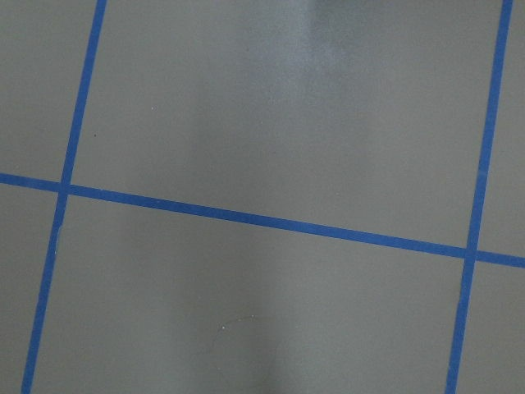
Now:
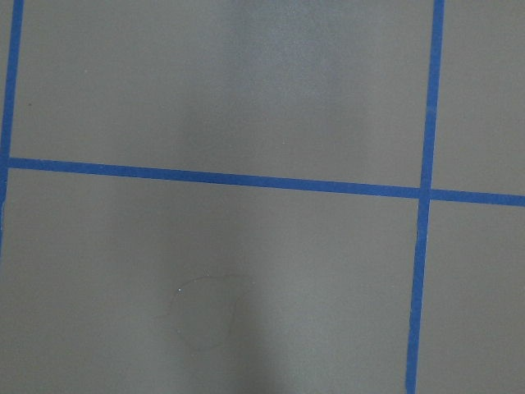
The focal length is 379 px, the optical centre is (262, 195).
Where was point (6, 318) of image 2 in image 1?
[52, 340]
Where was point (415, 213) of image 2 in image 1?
[459, 272]
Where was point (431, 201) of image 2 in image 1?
[477, 262]
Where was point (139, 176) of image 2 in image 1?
[193, 213]
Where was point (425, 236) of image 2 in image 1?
[467, 296]
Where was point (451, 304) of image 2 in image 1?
[489, 365]
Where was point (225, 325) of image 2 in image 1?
[264, 367]
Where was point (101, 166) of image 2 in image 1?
[158, 200]
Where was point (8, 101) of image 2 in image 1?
[74, 130]
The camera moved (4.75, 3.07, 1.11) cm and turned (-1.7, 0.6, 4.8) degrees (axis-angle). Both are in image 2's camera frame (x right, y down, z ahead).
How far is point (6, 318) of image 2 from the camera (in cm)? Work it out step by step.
In image 1: (52, 340)
Lens distortion: small
Without the rotation = (52, 340) rotated by (1.7, -0.6, -4.8) degrees = (62, 345)
Parallax in x = 62 - 6 = 56 px
Pixels from centre = 62 - 262 = -200 px
Depth = (focal length · move right - pixels from centre · move ahead) / parallax = (379 · 4.75 - (-200) · 1.11) / 56 = (1800.25 - (-222)) / 56 = 2022.25 / 56 = 36.1 cm
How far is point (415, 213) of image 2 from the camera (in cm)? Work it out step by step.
In image 1: (459, 272)
Lens distortion: small
Without the rotation = (459, 272) rotated by (1.7, -0.6, -4.8) degrees = (458, 244)
Parallax in x = 458 - 415 = 43 px
Pixels from centre = 458 - 262 = 196 px
Depth = (focal length · move right - pixels from centre · move ahead) / parallax = (379 · 4.75 - 196 · 1.11) / 43 = (1800.25 - 217.56) / 43 = 1582.69 / 43 = 36.8 cm
